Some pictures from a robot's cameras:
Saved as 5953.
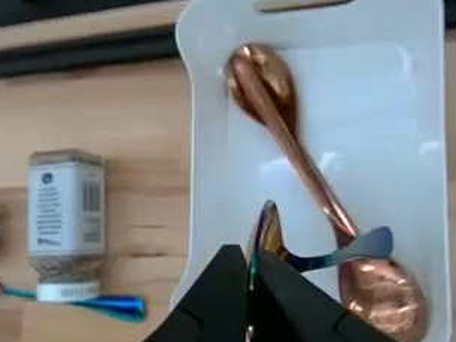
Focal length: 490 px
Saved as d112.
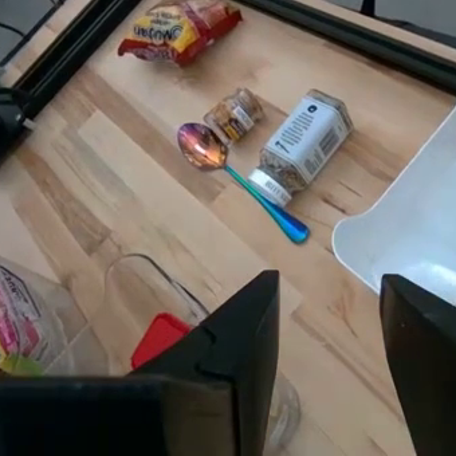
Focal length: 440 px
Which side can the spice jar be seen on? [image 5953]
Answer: Left.
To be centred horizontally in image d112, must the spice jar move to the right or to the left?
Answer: Left.
